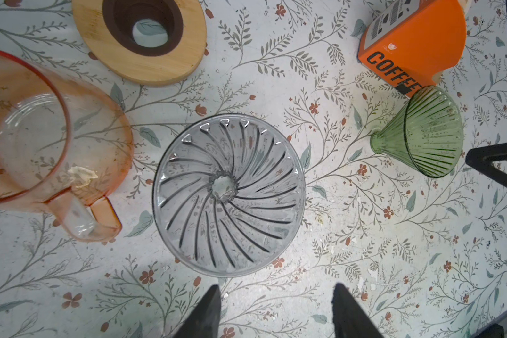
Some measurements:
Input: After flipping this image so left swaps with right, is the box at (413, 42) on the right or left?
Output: left
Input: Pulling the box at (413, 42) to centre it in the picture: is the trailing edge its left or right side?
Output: right
